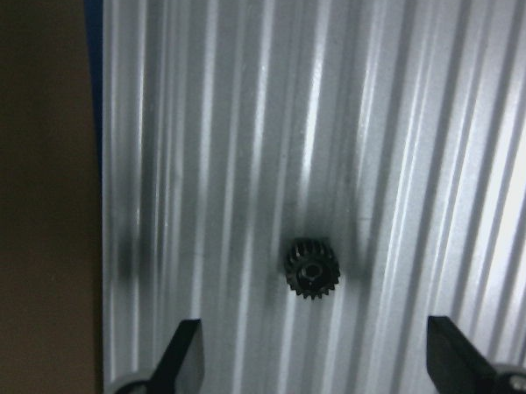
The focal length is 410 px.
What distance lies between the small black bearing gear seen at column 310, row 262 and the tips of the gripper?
Estimated at 2.7 centimeters.
